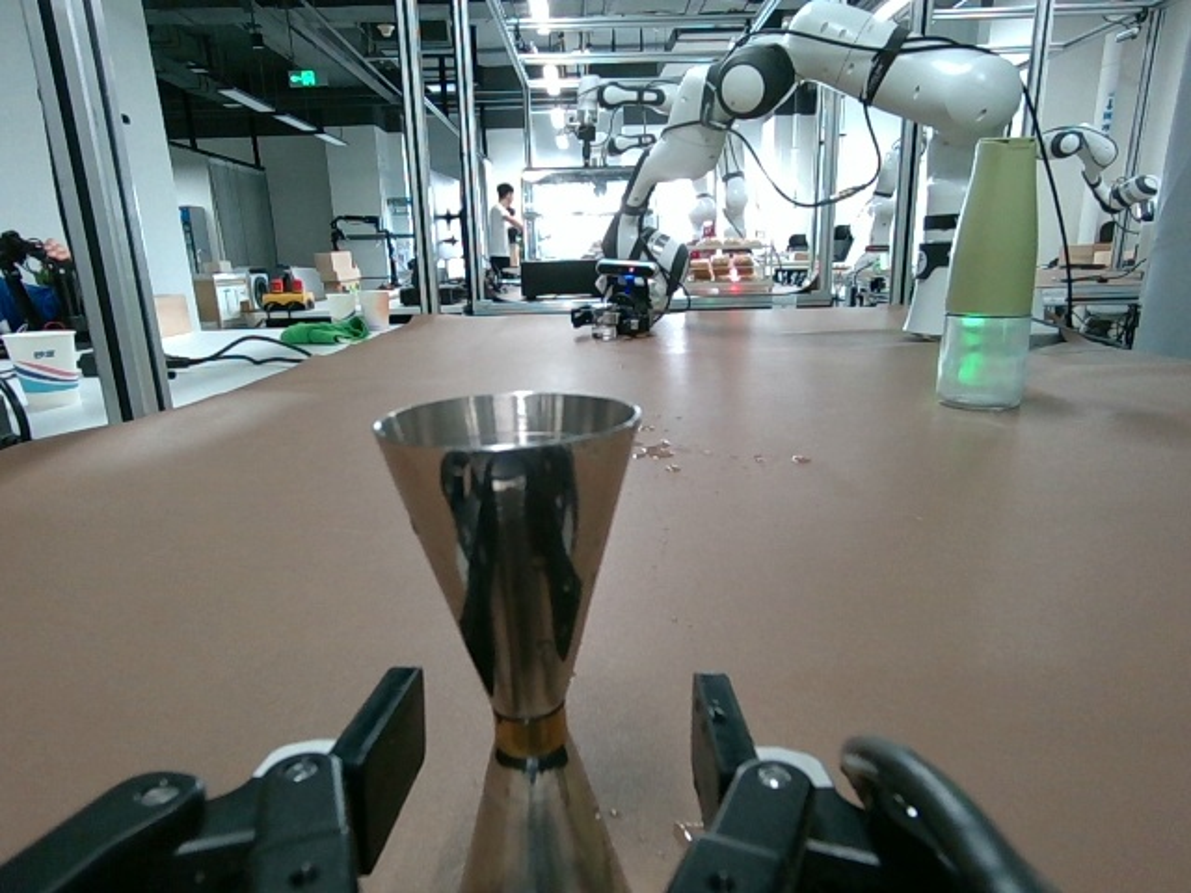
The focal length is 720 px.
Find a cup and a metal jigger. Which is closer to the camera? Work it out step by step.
Cup: pixel (43, 358), depth ≈ 84.6 cm
Metal jigger: pixel (507, 479), depth ≈ 11.2 cm
Depths: 11.2 < 84.6
Closer to the camera: metal jigger
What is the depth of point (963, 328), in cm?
65.3
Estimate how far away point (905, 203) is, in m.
1.721
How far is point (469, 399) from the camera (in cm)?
14.8
